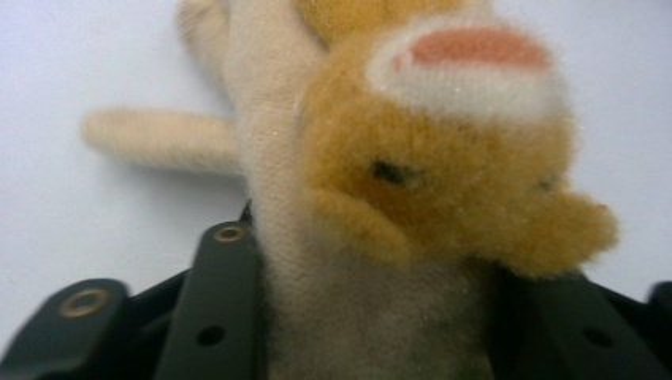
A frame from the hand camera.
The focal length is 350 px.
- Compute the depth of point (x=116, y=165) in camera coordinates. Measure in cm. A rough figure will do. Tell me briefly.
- 11 centimetres.
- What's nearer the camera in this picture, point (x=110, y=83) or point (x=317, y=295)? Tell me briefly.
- Point (x=317, y=295), it seems.
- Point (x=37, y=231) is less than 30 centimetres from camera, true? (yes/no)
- Yes.
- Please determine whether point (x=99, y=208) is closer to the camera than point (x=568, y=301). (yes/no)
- No.
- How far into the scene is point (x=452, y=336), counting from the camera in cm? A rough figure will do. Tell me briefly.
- Roughly 8 centimetres from the viewpoint.
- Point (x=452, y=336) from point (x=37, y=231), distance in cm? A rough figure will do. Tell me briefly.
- About 13 centimetres.
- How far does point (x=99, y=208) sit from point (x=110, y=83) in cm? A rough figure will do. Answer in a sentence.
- I'd say 5 centimetres.
